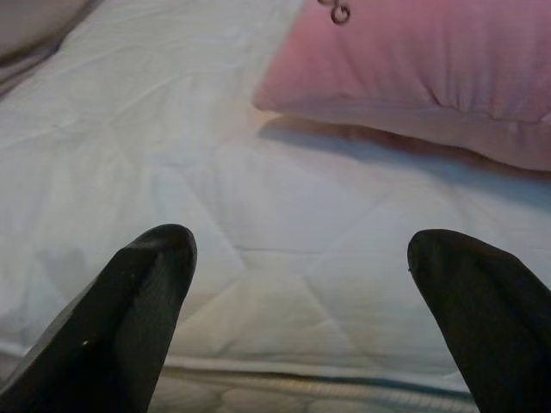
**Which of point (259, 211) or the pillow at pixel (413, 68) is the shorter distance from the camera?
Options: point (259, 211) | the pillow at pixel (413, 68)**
the pillow at pixel (413, 68)

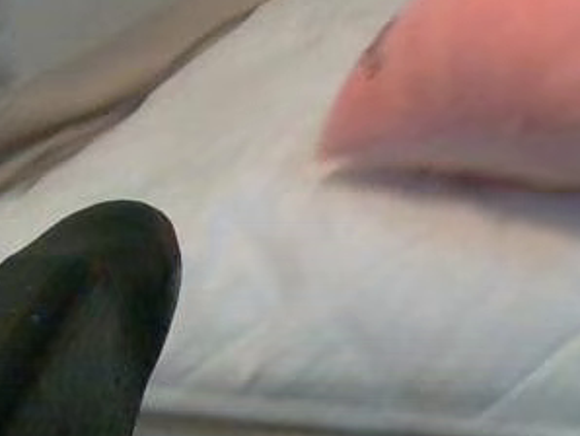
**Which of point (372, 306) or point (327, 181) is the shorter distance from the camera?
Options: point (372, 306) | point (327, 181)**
point (372, 306)

